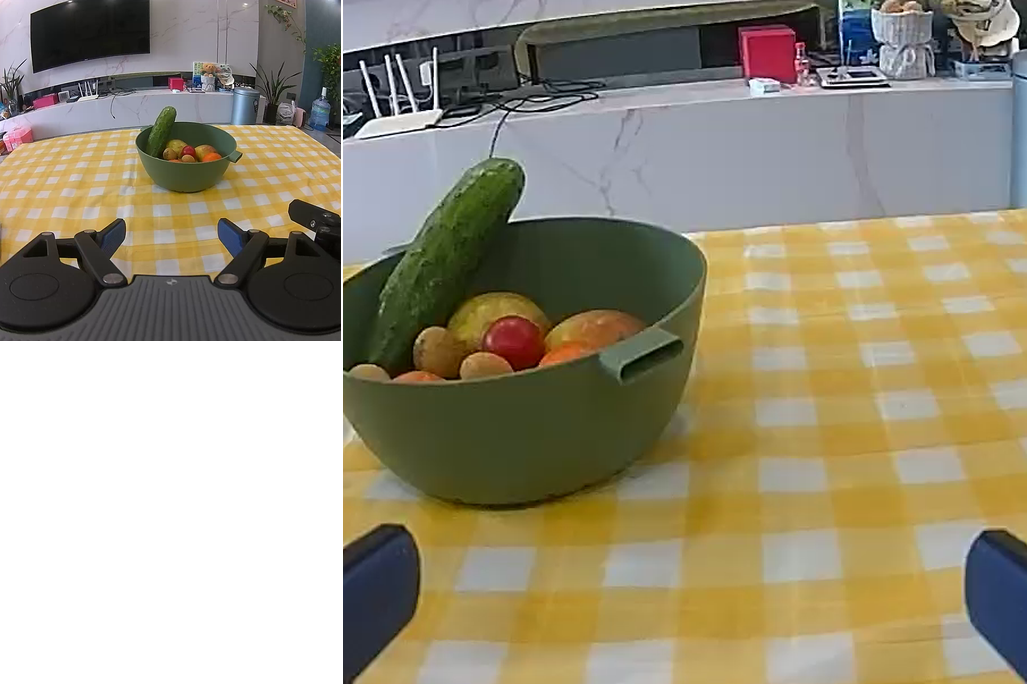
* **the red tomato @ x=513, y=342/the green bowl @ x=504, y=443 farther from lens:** red tomato
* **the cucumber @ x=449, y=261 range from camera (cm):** 43.8
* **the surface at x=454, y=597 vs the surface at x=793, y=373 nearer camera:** surface at x=454, y=597
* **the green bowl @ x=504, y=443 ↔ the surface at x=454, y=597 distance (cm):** 6.7
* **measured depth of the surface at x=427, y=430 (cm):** 33.5
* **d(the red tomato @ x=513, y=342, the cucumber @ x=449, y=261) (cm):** 7.2
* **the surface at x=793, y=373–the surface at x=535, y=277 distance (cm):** 15.8
